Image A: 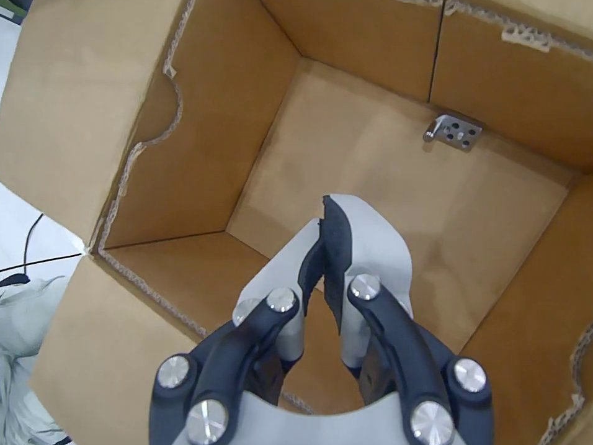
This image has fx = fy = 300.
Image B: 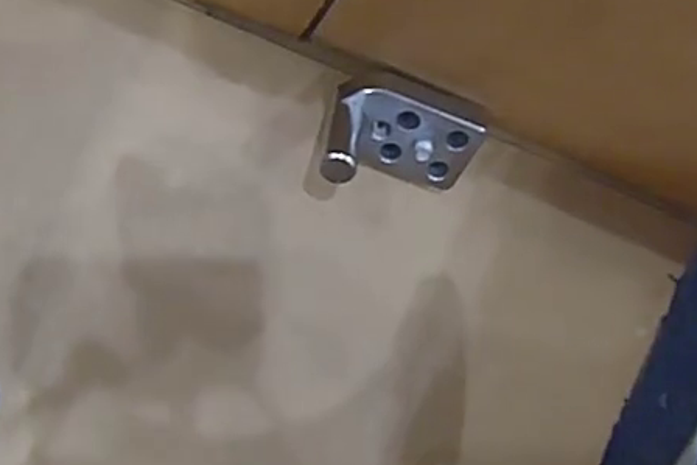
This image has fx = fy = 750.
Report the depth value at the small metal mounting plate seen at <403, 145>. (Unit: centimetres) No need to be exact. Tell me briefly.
I'd estimate 21 cm.

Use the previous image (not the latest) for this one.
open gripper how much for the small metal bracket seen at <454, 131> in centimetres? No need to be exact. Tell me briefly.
About 3 cm.

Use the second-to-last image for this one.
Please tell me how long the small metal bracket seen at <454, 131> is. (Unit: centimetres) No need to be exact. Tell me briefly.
Approximately 5 cm.

